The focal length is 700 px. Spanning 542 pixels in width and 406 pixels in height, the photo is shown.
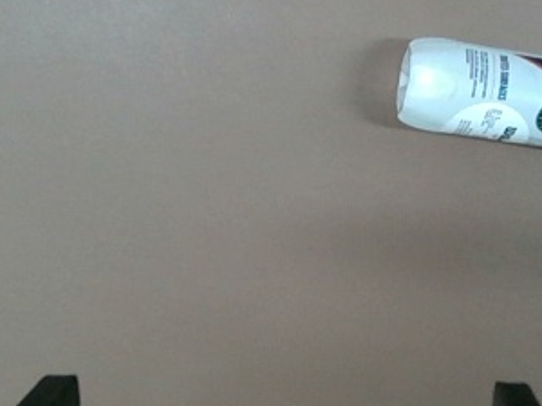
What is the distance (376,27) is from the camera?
58.9 cm

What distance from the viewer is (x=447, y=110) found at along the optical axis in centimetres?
53.3

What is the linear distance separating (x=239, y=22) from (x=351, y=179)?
16.7 cm

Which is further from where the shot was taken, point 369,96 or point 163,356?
point 163,356

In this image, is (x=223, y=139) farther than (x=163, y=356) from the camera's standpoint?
No

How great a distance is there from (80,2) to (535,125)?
390 millimetres

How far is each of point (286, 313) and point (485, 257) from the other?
0.612 ft

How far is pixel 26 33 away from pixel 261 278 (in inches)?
11.57

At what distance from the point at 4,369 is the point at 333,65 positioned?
40.6 centimetres

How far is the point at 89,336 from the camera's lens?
2.160ft

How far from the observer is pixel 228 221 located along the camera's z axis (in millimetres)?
629

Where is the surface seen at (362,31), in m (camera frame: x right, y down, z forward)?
(0.079, -0.148, 0.590)

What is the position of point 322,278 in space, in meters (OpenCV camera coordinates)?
(0.047, 0.067, 0.635)

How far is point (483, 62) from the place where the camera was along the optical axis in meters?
0.526

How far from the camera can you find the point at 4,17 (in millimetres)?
605

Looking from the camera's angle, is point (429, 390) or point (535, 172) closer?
point (535, 172)

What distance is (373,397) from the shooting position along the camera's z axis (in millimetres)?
655

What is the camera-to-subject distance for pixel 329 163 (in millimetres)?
614

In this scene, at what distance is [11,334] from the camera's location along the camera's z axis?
66.2cm

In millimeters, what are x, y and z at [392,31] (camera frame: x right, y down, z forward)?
(105, -148, 589)

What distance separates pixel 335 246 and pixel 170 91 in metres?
0.198
